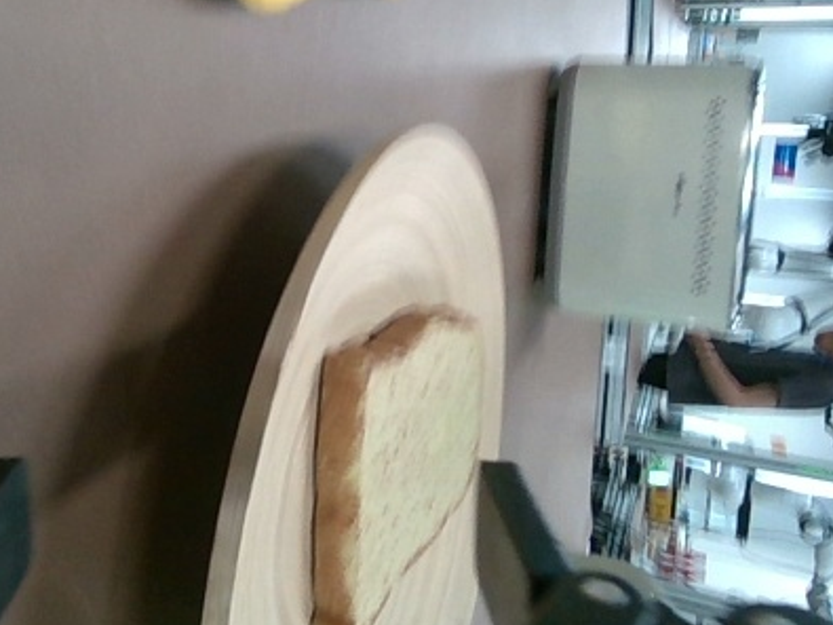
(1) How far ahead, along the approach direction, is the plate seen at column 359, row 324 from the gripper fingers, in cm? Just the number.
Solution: 15.3
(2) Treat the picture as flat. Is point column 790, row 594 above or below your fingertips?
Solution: below
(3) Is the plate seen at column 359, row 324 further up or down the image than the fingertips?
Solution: up
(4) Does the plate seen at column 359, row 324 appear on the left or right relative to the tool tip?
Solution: right
